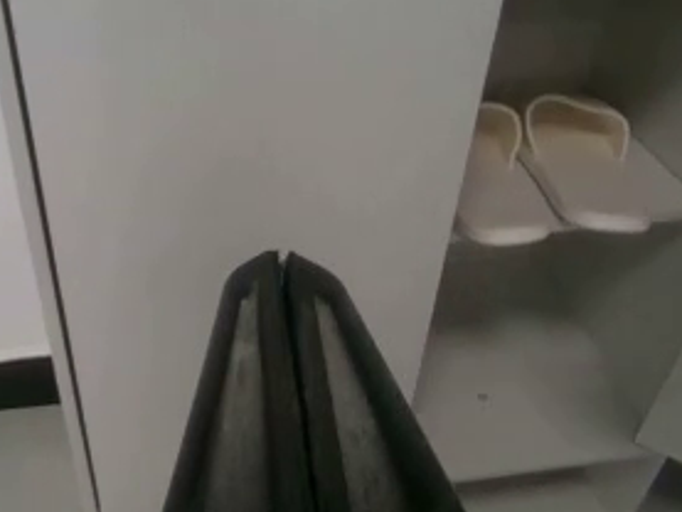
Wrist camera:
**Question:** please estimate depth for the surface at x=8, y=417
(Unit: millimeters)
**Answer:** 842 millimeters

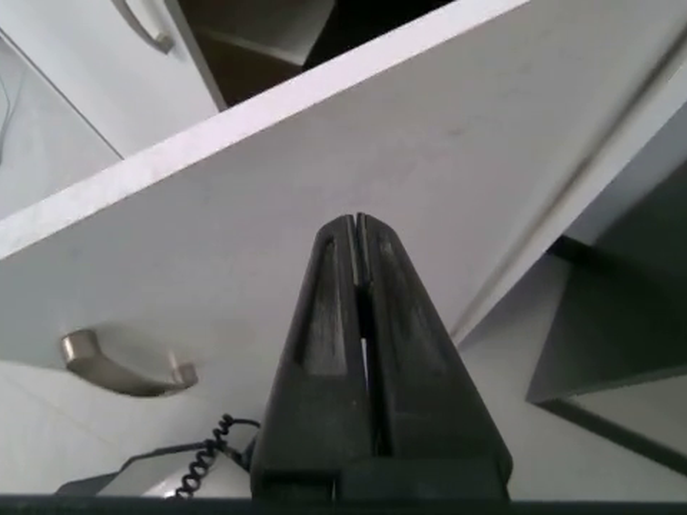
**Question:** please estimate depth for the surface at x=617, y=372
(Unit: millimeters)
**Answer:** 562 millimeters

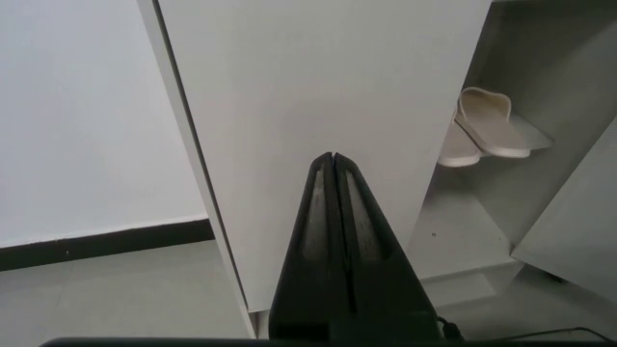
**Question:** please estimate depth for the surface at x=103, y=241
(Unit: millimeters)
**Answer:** 694 millimeters

